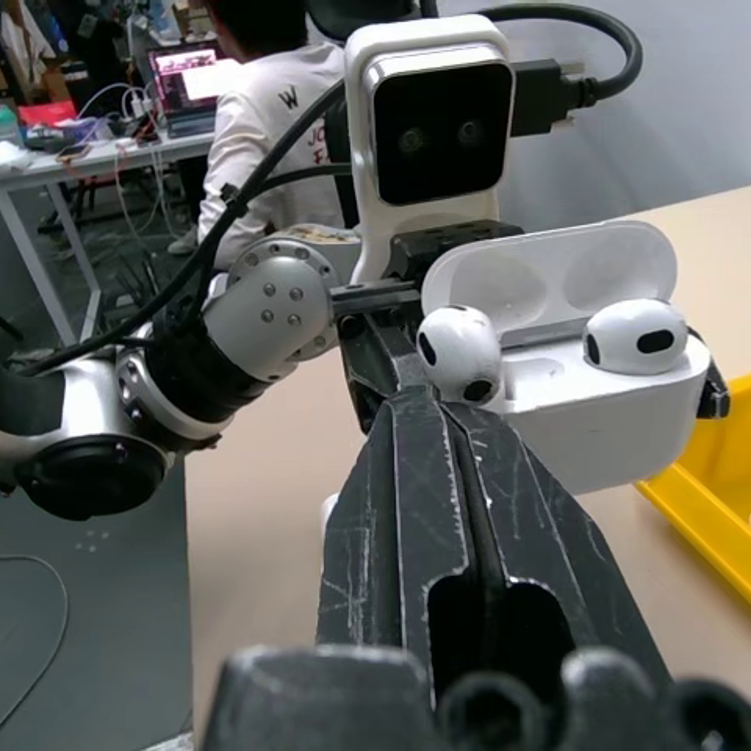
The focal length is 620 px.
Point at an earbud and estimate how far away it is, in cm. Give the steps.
Pixel: (636, 337)
Endpoints: (584, 337), (687, 337)
Size in the image = 687 - 584 = 103 px
Real size ~ 1.9 cm
Depth = focal length * real size / size in the image = 620 * 1.9 / 103 = 11.4 cm
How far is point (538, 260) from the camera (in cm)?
12.5
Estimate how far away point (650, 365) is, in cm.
11.9
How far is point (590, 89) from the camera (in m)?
0.183
